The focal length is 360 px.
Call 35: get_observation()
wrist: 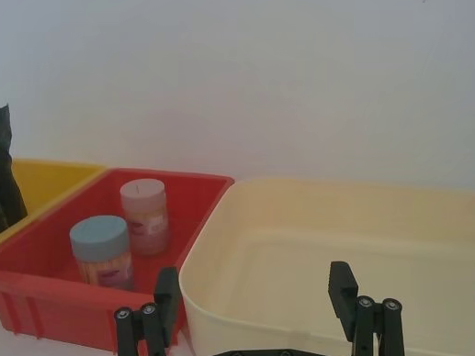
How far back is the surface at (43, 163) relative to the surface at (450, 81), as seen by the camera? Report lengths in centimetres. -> Approximately 12.0cm.
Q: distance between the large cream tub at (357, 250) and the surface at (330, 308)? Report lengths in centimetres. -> Approximately 10.8cm.
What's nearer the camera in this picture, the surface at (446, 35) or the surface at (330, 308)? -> The surface at (330, 308).
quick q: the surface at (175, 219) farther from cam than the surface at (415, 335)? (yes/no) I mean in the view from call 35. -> Yes.
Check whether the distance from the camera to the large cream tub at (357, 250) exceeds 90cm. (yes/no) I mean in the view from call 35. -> No.
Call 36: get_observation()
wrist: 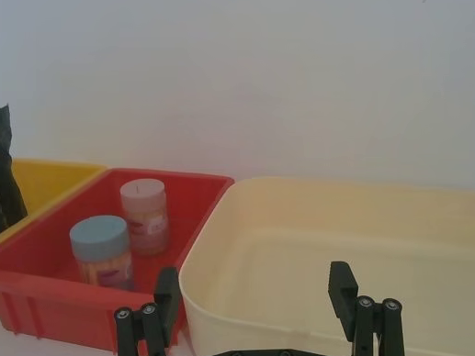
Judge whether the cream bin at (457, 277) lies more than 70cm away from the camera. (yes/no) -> No.
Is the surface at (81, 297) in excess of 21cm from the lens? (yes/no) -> Yes.
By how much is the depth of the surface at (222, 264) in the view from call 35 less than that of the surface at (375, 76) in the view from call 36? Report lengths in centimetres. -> 5.9cm.
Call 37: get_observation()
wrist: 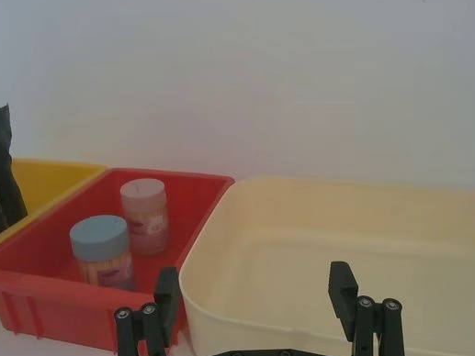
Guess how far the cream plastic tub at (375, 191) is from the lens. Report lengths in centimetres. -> Approximately 43.6cm.
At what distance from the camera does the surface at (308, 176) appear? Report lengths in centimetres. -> Approximately 52.3cm.
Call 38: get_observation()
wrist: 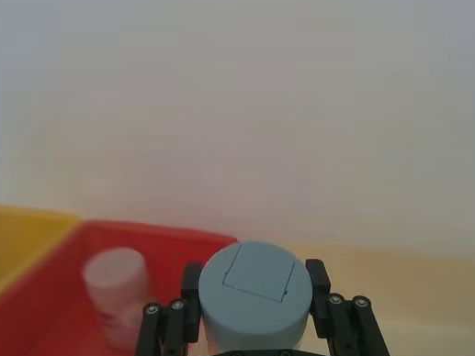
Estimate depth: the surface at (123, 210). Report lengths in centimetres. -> Approximately 50.9cm.
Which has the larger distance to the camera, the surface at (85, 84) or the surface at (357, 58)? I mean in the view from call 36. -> The surface at (85, 84).
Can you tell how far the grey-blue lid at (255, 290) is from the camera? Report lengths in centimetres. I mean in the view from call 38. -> Approximately 14.6cm.
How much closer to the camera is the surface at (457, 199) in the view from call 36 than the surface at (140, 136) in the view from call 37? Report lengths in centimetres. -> 15.4cm.
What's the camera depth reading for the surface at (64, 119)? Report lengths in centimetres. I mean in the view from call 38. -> Approximately 48.2cm.
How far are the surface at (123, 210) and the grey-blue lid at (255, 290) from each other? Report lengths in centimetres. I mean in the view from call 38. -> Approximately 40.0cm.
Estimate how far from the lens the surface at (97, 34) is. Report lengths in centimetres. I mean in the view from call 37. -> Approximately 52.3cm.
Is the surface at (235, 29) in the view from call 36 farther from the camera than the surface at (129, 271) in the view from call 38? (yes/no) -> Yes.
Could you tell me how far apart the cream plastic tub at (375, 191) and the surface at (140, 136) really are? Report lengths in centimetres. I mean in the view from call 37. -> Approximately 35.7cm.
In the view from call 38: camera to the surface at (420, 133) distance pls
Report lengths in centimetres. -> Approximately 35.6cm.
